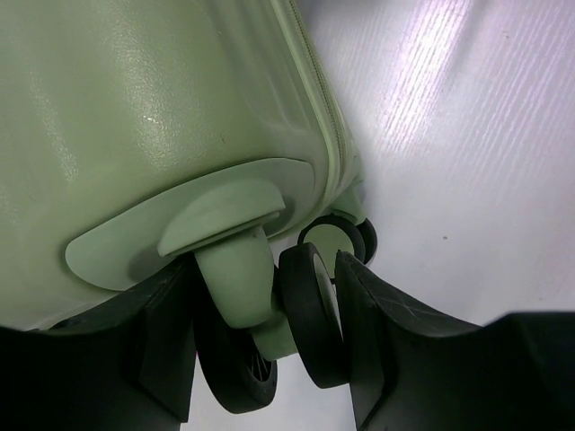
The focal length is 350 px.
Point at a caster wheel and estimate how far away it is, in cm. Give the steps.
Pixel: (310, 314)
Edge pixels: (291, 249), (338, 385)
Size in the image = √((338 - 291)² + (385 - 249)²) = 144 px
Physical size ≈ 4.8 cm
Depth = focal length × physical size / size in the image = 350 × 4.8 / 144 = 11.7 cm
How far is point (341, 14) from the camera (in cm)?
30.1
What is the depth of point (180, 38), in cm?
9.8
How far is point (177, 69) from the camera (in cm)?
9.7
